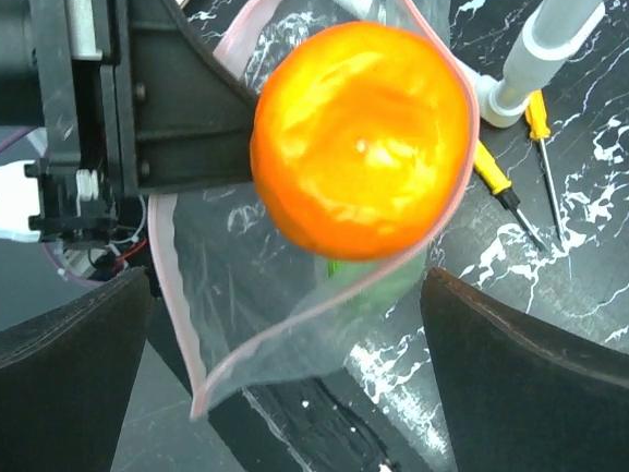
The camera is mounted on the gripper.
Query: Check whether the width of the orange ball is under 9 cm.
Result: Yes
